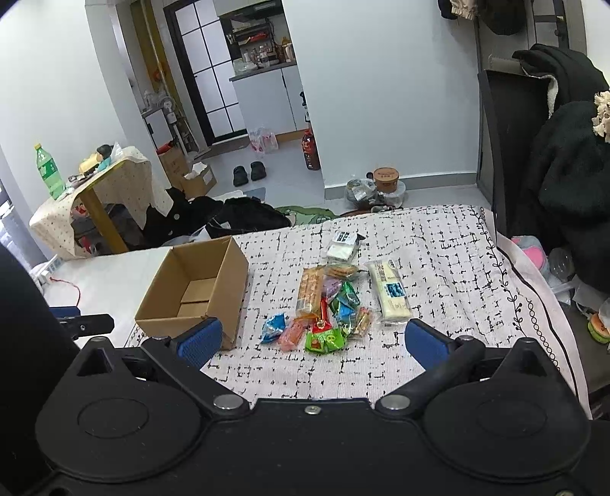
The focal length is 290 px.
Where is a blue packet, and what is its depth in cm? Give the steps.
Pixel: (274, 326)
Endpoints: (261, 336), (285, 321)
Size in the image = √((285 − 261)² + (336 − 321)²) = 28 px
True size ≈ 4.7 cm
Depth = focal length × true size / size in the image = 290 × 4.7 / 28 = 48.7 cm
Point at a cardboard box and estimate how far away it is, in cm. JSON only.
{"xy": [200, 279], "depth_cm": 60.6}
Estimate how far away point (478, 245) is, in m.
0.466
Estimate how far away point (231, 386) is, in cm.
39.4
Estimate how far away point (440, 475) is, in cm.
3.4
